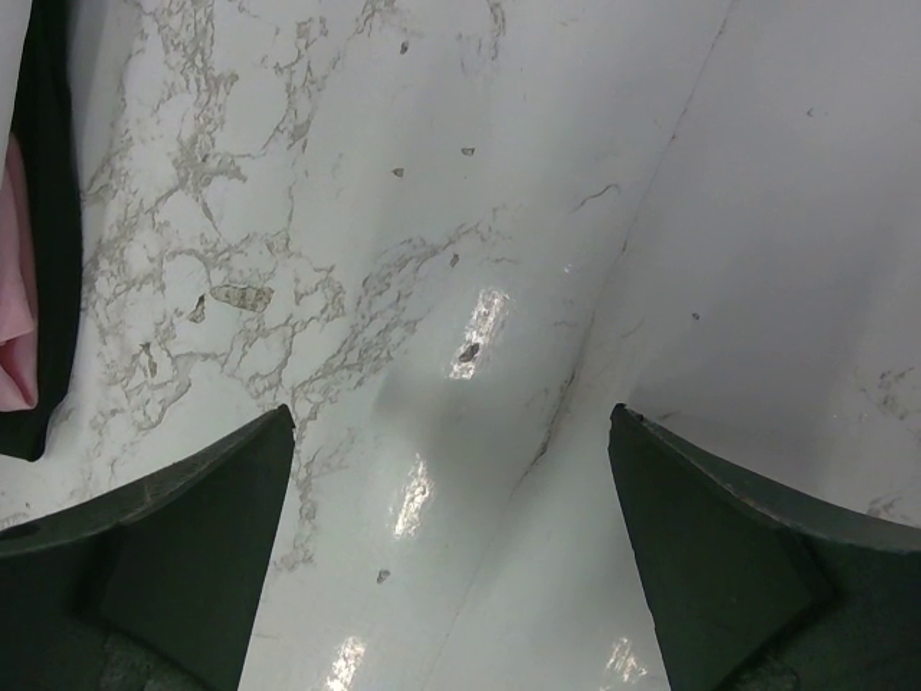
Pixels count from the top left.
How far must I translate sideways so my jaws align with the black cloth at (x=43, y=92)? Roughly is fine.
left: 158 mm
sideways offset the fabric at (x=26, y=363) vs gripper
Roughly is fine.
left: 165 mm
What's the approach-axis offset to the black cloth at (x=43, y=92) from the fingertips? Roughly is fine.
136 mm
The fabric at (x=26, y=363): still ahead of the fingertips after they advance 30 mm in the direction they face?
yes
